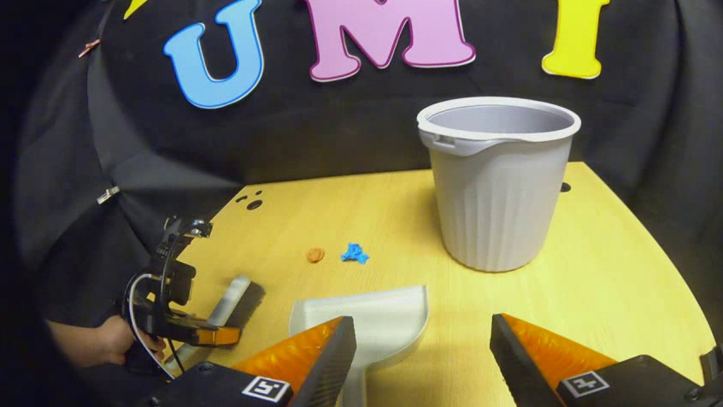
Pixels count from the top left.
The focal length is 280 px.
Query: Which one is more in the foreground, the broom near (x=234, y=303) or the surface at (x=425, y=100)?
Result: The broom near (x=234, y=303).
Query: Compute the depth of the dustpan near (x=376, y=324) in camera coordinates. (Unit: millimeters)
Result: ~372 millimeters.
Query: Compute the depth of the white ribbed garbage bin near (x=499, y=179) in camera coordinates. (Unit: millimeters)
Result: ~268 millimeters.
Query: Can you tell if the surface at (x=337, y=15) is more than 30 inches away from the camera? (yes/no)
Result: No.
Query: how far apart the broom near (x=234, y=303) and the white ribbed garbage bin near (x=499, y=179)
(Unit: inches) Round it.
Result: ~19 inches.
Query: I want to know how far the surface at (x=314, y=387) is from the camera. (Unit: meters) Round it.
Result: ~0.09 meters.
